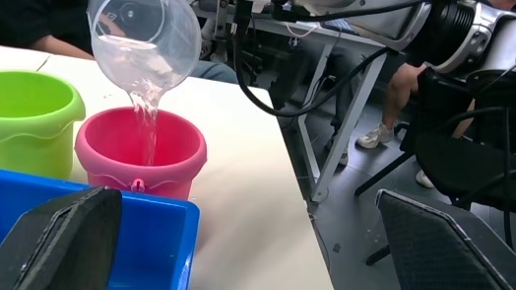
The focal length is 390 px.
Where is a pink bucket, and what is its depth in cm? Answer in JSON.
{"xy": [107, 147], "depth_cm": 34.3}
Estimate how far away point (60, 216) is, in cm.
7.0
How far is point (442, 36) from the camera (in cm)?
32.1
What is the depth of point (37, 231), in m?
0.065
